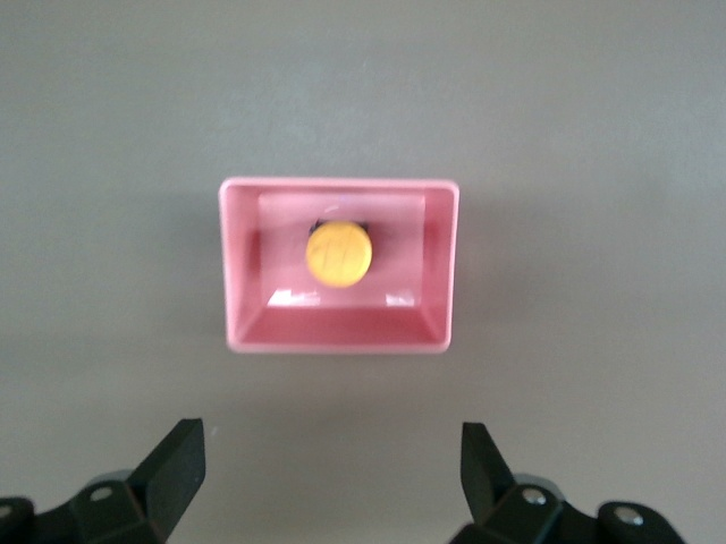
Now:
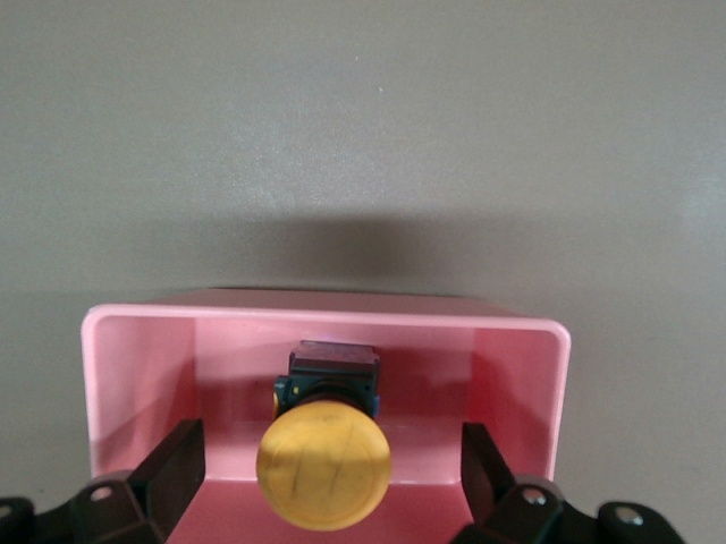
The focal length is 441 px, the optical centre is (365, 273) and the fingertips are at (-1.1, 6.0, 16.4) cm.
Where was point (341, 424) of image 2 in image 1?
[346, 230]
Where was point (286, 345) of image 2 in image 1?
[313, 219]
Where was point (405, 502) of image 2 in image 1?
[386, 312]
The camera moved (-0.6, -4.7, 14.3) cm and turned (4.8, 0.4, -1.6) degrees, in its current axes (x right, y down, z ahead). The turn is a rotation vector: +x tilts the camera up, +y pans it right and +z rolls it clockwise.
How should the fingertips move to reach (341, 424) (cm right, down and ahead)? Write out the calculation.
In image 1: (346, 230)
Lens distortion: small
Corrected for the turn = (346, 230) rotated by (-4.8, -0.4, 1.6) degrees = (344, 267)
Shift in y = 267 − 424 = -157 px
Pixels from centre = 267 − 273 = -6 px
Depth = (focal length × move down − pixels from centre × move ahead) ÷ shift = (441 × (-4.7) − (-6) × 14.3) ÷ (-157) = (-2072.7 − (-85.8)) ÷ (-157) = -1986.9 ÷ (-157) = 12.7 cm
Right of the camera = (x − centre x) × depth ÷ focal length = (341 − 365) × 12.7 ÷ 441 = -0.7 cm
Down from the camera = (y − centre y) × depth ÷ focal length = (424 − 273) × 12.7 ÷ 441 = 4.3 cm
From the fingertips = (right, down, depth) − fingertips = (-0.7, 4.3, 12.7) − (-1.1, 6.0, 16.4) = (0.4, -1.7, -3.7) cm
Is that point where the fingertips would close? no
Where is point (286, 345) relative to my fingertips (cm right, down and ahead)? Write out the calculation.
In image 1: (313, 219)
Lens distortion: small
Corrected for the turn = (313, 219) rotated by (-4.8, -0.4, 1.6) degrees = (311, 255)
Shift in y = 255 − 345 = -90 px
Pixels from centre = 255 − 273 = -18 px
Depth = (focal length × move down − pixels from centre × move ahead) ÷ shift = (441 × (-4.7) − (-18) × 14.3) ÷ (-90) = (-2072.7 − (-257.4)) ÷ (-90) = -1815.3 ÷ (-90) = 20.2 cm
Right of the camera = (x − centre x) × depth ÷ focal length = (286 − 365) × 20.2 ÷ 441 = -3.6 cm
Down from the camera = (y − centre y) × depth ÷ focal length = (345 − 273) × 20.2 ÷ 441 = 3.3 cm
From the fingertips = (right, down, depth) − fingertips = (-3.6, 3.3, 20.2) − (-1.1, 6.0, 16.4) = (-2.5, -2.7, 3.8) cm
Is that point where the fingertips would close? no
